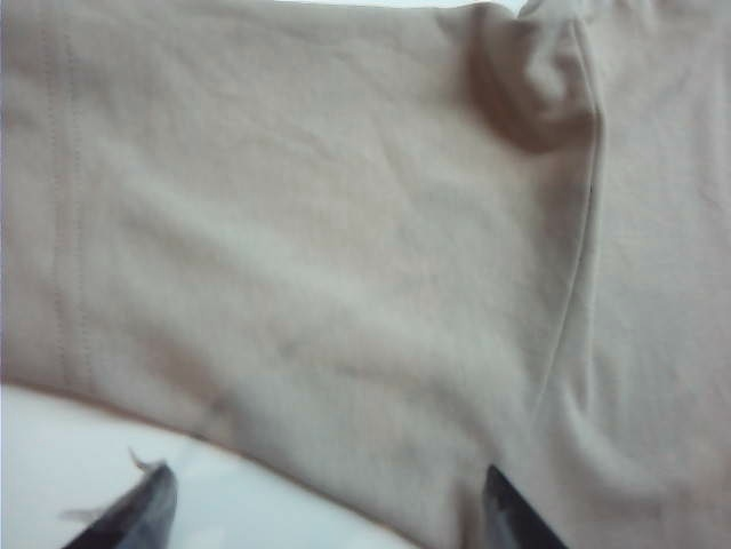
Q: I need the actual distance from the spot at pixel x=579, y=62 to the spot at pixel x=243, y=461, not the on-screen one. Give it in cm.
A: Close to 18.6 cm.
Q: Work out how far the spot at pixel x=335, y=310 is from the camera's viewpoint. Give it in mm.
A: It's 181 mm away.
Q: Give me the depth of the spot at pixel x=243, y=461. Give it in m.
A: Close to 0.164 m.
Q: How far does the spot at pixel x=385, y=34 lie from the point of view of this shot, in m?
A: Around 0.203 m.
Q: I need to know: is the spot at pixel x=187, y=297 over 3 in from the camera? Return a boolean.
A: True
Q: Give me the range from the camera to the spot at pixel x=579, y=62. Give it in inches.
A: That's 7.8 in.
